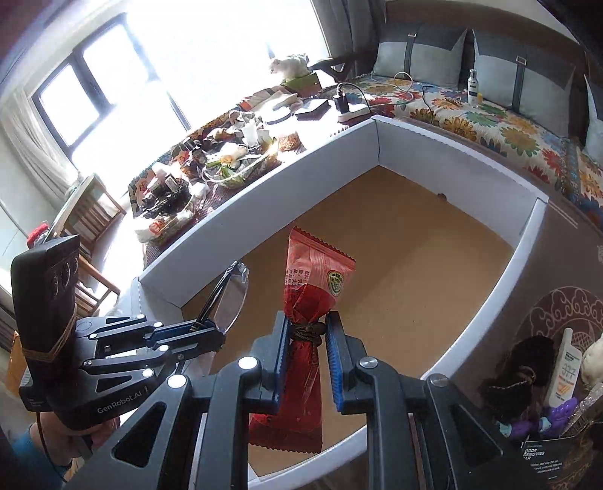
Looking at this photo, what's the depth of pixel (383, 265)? Roughly 283 millimeters.
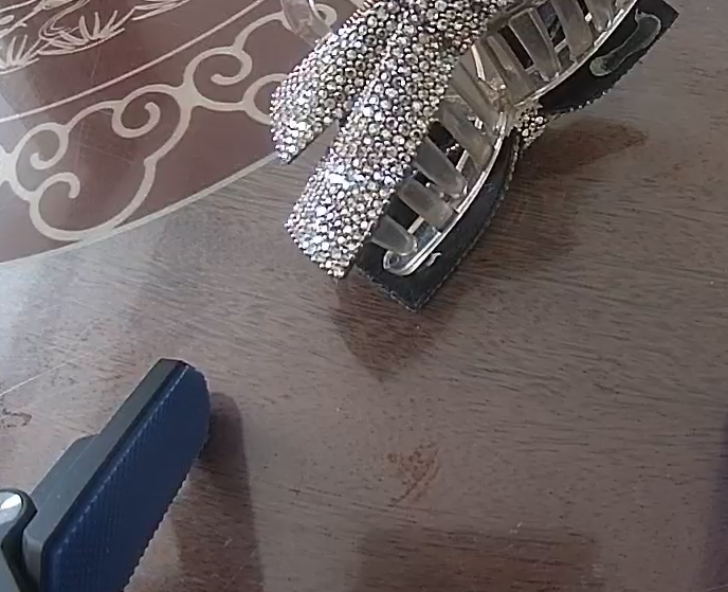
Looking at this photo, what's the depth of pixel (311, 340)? Roughly 127 millimeters.
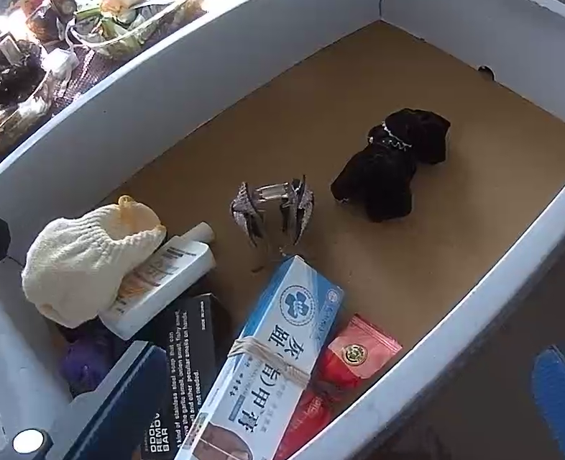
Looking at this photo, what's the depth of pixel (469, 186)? Roughly 308 millimeters.
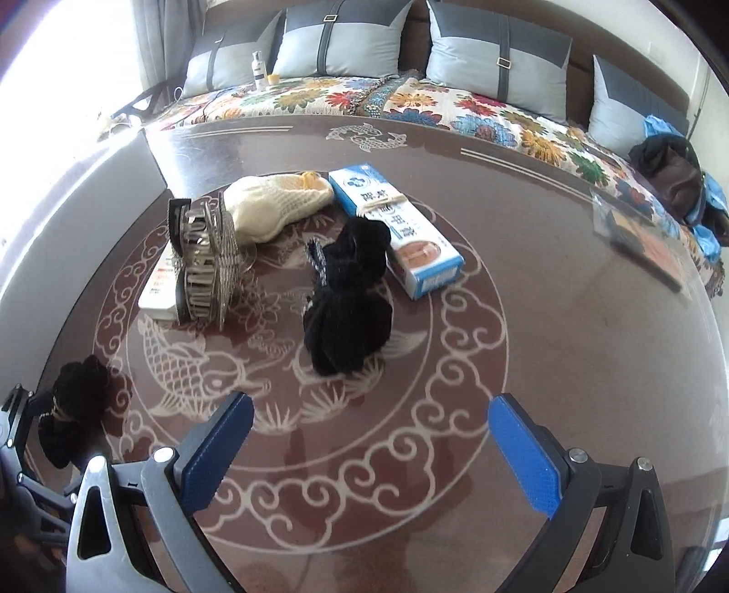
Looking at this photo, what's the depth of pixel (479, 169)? Roughly 289 millimeters.
